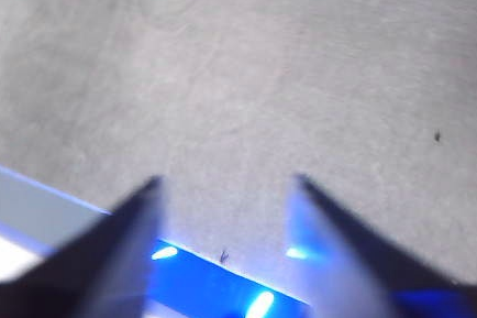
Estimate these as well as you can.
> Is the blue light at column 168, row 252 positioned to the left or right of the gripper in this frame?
left
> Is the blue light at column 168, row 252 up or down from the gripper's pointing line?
down
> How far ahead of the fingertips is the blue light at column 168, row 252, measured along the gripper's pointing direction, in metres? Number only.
0.179
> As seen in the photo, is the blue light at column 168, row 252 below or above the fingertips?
below
